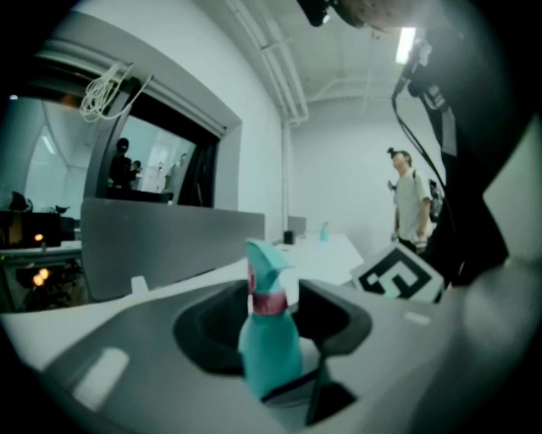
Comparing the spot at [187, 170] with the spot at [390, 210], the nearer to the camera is the spot at [187, 170].
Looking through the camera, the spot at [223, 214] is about fifty centimetres away.
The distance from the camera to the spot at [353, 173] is one hundred seventy-nine centimetres.
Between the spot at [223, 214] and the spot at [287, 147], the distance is one hundred eighty-eight centimetres.
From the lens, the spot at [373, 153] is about one hundred sixty-five centimetres away.
